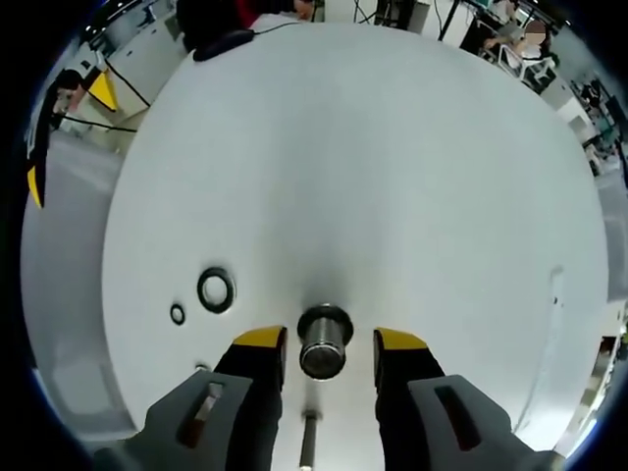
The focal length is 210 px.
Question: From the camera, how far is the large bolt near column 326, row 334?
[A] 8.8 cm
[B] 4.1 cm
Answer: A

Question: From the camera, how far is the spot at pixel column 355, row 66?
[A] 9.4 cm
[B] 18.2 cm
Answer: B

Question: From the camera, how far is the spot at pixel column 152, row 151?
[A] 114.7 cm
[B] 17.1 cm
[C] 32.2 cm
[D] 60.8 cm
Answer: B

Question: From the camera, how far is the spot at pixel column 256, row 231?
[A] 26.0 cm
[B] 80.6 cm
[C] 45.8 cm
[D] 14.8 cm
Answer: D

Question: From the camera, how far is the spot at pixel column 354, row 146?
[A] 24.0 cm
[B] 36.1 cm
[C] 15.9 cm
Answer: C

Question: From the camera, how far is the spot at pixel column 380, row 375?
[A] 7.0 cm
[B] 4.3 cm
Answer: A

